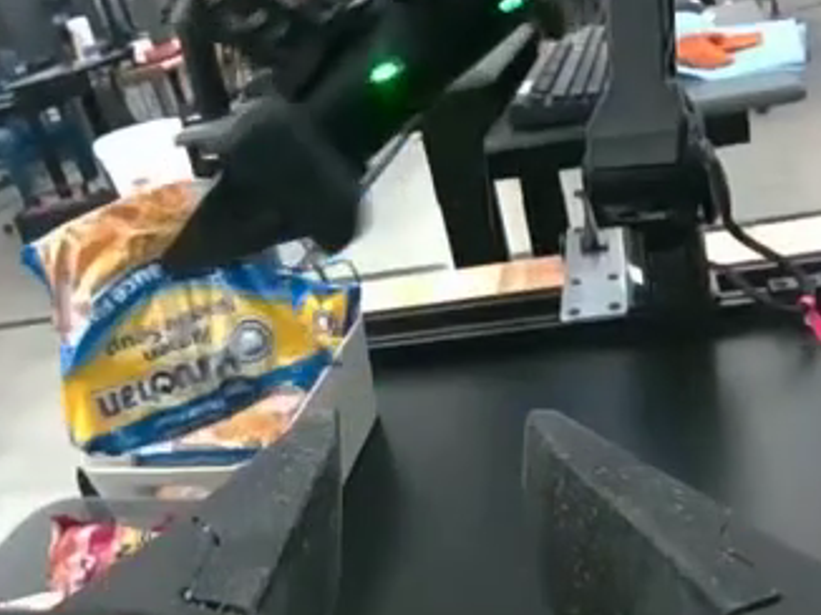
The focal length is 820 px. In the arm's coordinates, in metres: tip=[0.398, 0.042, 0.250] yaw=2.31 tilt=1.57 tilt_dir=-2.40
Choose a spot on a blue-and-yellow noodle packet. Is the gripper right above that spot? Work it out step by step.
Blue-and-yellow noodle packet: at (187, 346)
Spot straight below the gripper: below the image
Gap right in the image ~ -0.136 m
Gap up in the image ~ 0.327 m
Image right, in the arm's axes = (cos(yaw), sin(yaw)) = (cos(2.31), sin(2.31)) = (-0.674, 0.739)
Image up, in the arm's axes = (-sin(yaw), cos(yaw)) = (-0.739, -0.674)
Move = gap right * image right + gap up * image up = -0.136 * (-0.674, 0.739) + 0.327 * (-0.739, -0.674) = (-0.150, -0.321) m
Target = tip + move = (0.398, 0.042) + (-0.150, -0.321) = (0.248, -0.279) m
Length of the move = sqrt((-0.150)**2 + (-0.321)**2) = 0.354 m
Lined up (within 0.02 m)? 0.354 >= 0.02, so no
